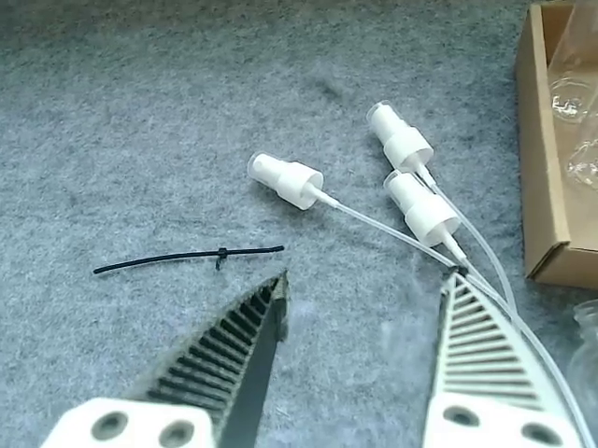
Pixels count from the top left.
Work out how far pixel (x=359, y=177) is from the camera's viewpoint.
Estimated at 0.244 m.
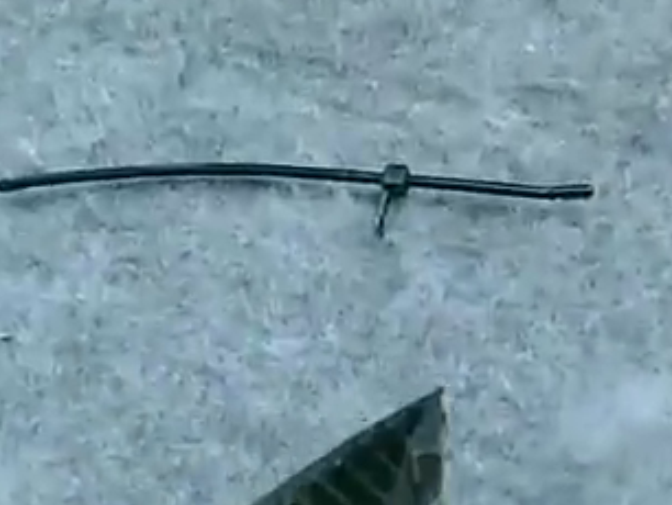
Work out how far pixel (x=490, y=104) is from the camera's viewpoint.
Estimated at 0.176 m.
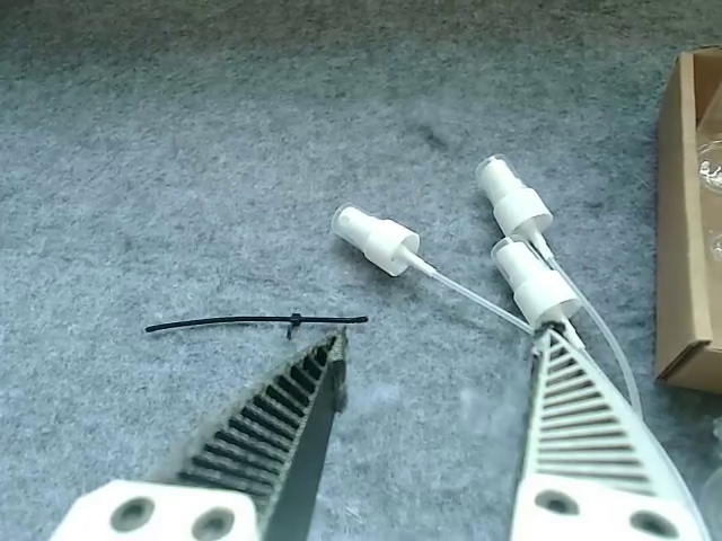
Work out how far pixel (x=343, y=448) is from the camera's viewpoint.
Estimated at 0.208 m.
